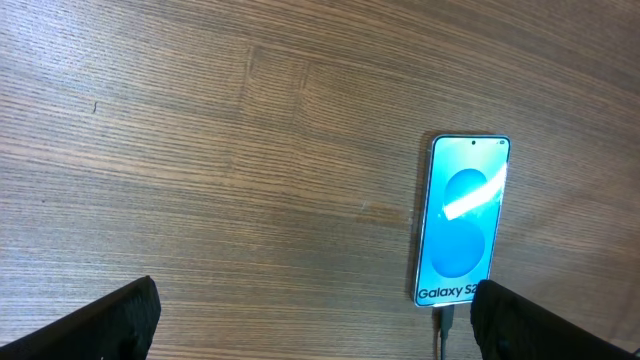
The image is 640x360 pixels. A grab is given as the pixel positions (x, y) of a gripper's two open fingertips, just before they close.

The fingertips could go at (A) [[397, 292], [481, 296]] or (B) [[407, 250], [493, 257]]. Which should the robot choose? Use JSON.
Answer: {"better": "B", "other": "off_balance"}

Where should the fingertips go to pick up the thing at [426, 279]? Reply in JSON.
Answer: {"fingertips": [[409, 224], [503, 216]]}

